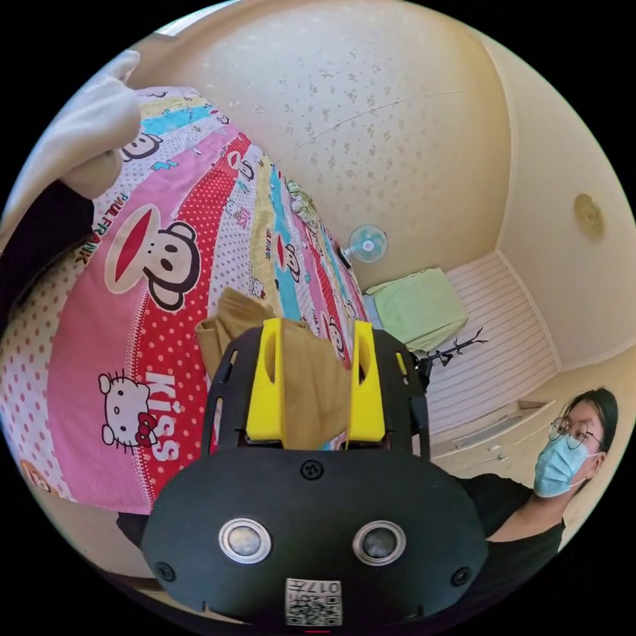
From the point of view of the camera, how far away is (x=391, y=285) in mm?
2280

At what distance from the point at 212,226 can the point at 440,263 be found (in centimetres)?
261.7

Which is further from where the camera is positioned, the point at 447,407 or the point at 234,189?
the point at 447,407

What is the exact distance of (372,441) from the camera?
0.06 m

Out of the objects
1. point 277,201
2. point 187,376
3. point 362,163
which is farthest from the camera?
point 362,163

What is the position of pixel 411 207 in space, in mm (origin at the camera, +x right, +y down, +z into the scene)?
(810, -1052, 1360)

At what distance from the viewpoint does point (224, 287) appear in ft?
1.04

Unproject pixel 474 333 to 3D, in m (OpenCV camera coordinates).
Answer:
(2.004, 0.111, 1.951)

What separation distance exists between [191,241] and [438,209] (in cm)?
198.9

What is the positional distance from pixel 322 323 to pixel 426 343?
1.89 m

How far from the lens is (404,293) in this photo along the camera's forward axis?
2.19 meters

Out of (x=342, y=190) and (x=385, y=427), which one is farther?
(x=342, y=190)

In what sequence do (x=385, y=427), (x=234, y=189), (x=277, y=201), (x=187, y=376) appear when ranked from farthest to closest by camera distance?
(x=277, y=201) → (x=234, y=189) → (x=187, y=376) → (x=385, y=427)

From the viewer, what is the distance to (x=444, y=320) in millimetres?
1928

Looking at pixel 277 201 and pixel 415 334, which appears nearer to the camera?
pixel 277 201

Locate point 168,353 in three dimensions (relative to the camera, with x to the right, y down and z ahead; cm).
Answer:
(-19.0, 3.5, 18.5)

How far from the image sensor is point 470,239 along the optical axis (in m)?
1.74

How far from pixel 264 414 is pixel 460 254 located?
2.86 metres

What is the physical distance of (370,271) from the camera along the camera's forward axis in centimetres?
211.8

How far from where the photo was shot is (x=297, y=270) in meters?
0.67

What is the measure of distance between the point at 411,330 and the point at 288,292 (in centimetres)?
190.2

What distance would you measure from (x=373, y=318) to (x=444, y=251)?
49.42 inches

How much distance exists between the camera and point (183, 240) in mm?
264
